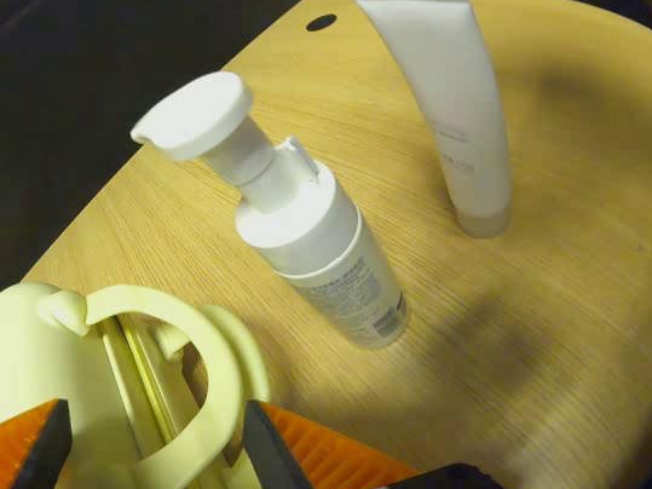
[INFO] camera depth of the spot at column 91, row 283 (centimetres): 43.2
[INFO] depth at the spot at column 236, row 28 (centimetres): 56.4
[INFO] distance between the spot at column 38, row 21 and the spot at column 94, row 462 (centimetres): 59.9
[INFO] the spot at column 61, row 97 rearward offset from the spot at column 94, row 462 (centimetres): 31.3
[INFO] the spot at column 39, row 81/the spot at column 295, row 195 closer to camera: spot at column 295, row 195
